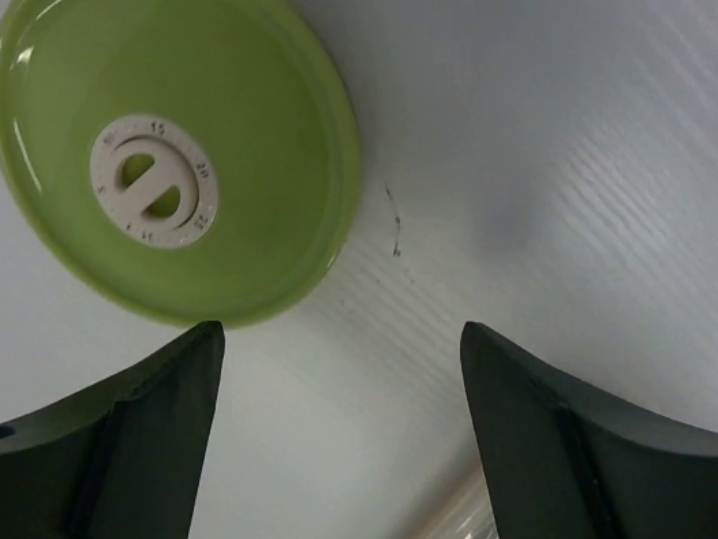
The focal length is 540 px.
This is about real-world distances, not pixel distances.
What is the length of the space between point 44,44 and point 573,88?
0.147 m

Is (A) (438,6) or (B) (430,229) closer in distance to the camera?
(A) (438,6)

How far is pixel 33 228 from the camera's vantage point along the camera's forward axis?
0.176m

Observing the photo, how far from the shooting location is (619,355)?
0.563 ft

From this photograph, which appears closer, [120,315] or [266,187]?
[266,187]

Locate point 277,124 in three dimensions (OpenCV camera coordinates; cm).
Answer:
(-2.3, -4.1, 15.0)

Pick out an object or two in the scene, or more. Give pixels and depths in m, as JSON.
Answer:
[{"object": "green lid", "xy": [171, 124], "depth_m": 0.154}]

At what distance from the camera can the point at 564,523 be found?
8.2 cm

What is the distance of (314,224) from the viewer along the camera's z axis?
0.530 feet

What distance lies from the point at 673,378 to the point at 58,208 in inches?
8.17

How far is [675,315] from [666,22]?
83 mm

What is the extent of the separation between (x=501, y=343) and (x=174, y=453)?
0.248 ft

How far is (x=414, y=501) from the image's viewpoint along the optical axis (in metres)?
0.219

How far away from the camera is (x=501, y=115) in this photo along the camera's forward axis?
14.5 cm

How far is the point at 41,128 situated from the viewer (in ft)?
0.529

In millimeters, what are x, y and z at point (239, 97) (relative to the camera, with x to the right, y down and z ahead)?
(-33, -48, 147)

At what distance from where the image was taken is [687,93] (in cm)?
13.5

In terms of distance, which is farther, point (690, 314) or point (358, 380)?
point (358, 380)
